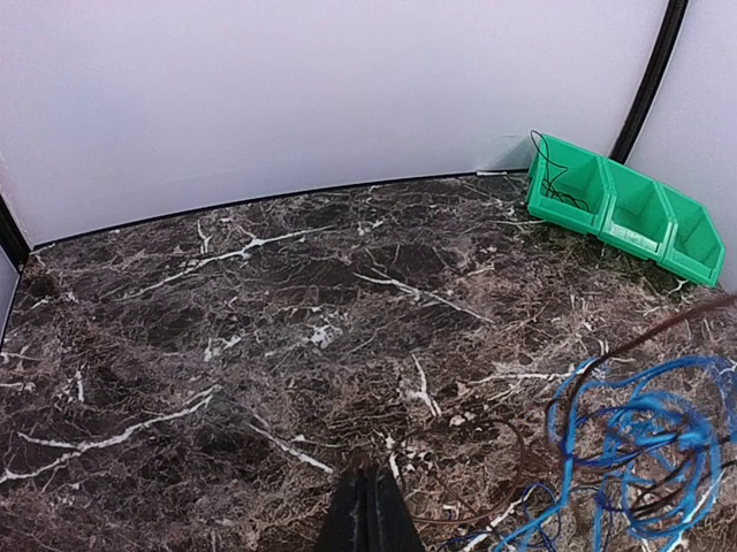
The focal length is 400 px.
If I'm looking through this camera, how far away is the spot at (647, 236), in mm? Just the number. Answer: 539
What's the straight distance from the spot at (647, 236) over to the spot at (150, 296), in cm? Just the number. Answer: 74.3
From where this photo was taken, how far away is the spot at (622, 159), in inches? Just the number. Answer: 29.4
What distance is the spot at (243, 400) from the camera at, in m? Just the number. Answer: 0.343
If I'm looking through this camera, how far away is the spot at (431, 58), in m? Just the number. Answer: 0.497
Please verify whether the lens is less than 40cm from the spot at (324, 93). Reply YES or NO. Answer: NO
